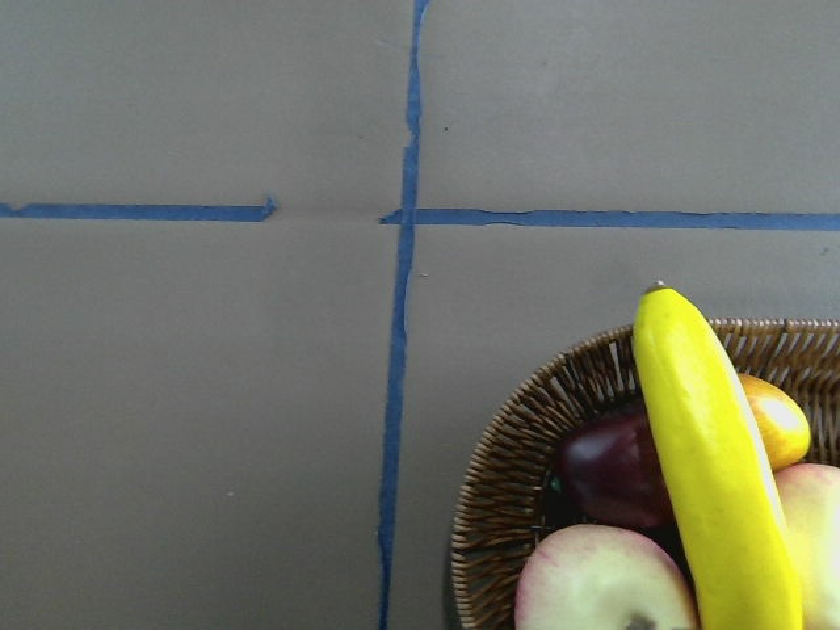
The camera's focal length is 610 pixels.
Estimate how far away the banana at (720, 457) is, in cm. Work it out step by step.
True size ≈ 4.0 cm
Edge pixels: (663, 472), (762, 447)
Size in the image = √((762 - 663)² + (472 - 447)²) = 102 px
Depth = focal length · true size / size in the image = 610 · 4.0 / 102 = 23.9 cm
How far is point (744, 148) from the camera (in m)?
0.361
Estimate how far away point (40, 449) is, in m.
0.379
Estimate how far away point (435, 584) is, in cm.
34.3
